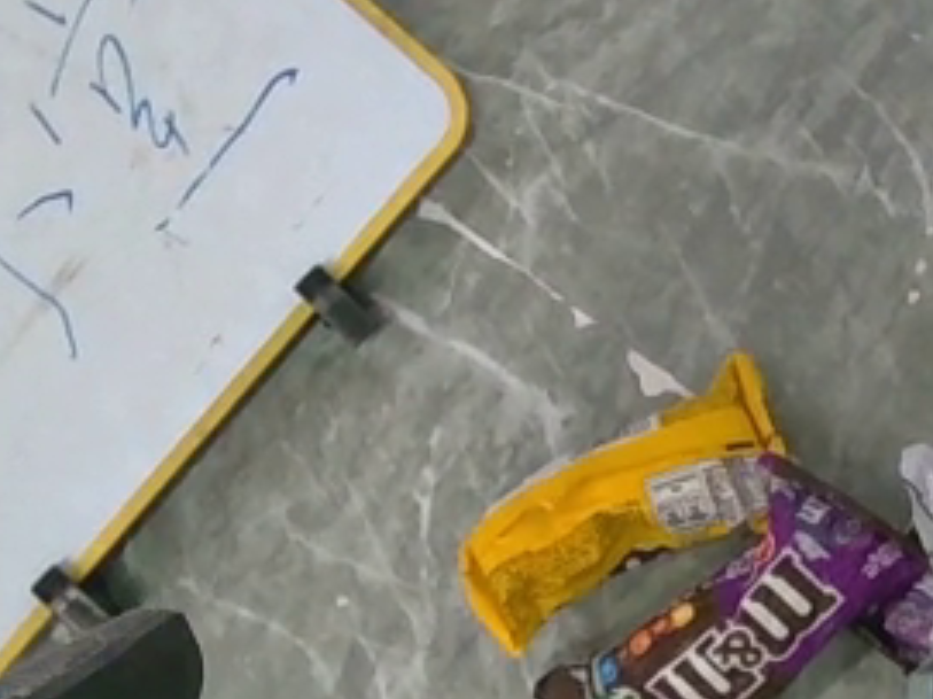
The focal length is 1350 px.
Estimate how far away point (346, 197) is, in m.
0.496
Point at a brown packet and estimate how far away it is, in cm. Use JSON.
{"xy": [728, 635], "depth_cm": 39.2}
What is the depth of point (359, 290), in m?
0.523
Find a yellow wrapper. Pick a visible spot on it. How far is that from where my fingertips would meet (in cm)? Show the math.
Where the fingertips would meet: pixel (624, 658), depth ≈ 14.9 cm
Yellow wrapper: pixel (611, 518), depth ≈ 41.5 cm
Forward = object depth − fingertip depth = 41.5 − 14.9 = 26.6 cm
Right of the fingertips ≈ -0.2 cm
Down from the fingertips ≈ -0.9 cm
Straight-line distance = √(forward² + right² + down²) = √(26.6² + (-0.2)² + (-0.9)²) = 26.6 cm
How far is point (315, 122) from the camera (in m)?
0.493
